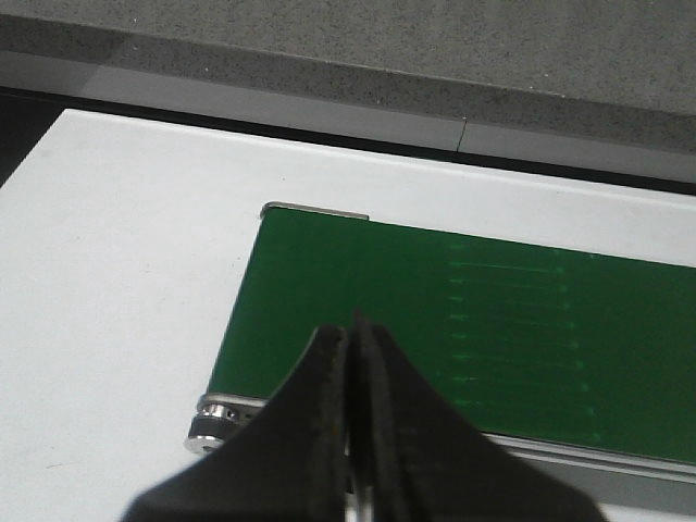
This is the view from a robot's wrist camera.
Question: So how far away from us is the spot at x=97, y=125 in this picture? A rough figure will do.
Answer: 22 in.

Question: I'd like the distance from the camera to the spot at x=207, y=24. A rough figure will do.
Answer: 20 in.

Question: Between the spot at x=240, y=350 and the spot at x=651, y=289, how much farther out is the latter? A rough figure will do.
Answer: 2 in.

